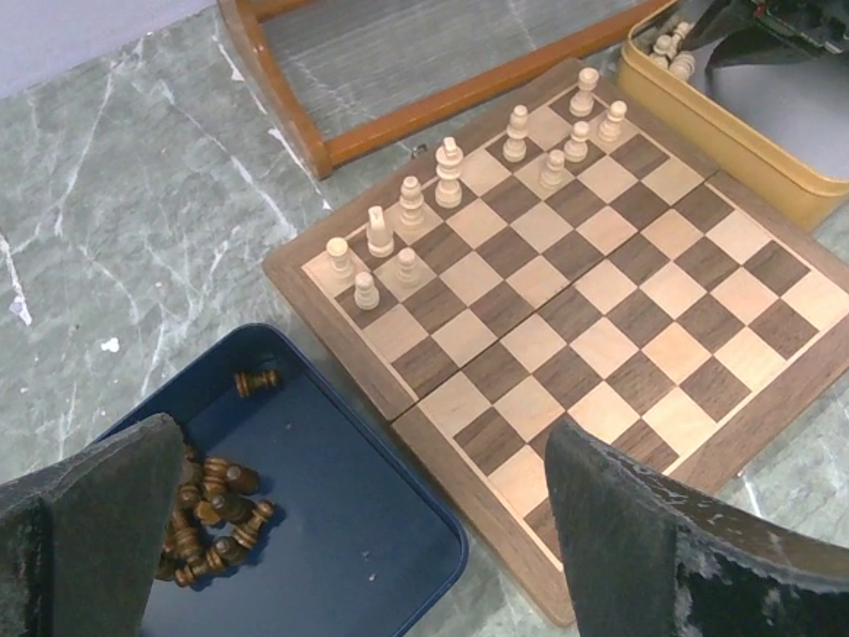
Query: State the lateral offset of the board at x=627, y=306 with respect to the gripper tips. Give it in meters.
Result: Right: 0.154m.
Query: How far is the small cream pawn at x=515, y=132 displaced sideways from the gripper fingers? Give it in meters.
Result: Right: 0.088m.
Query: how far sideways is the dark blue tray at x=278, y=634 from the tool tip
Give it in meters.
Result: Left: 0.055m.
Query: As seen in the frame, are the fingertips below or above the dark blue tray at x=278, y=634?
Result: Above.
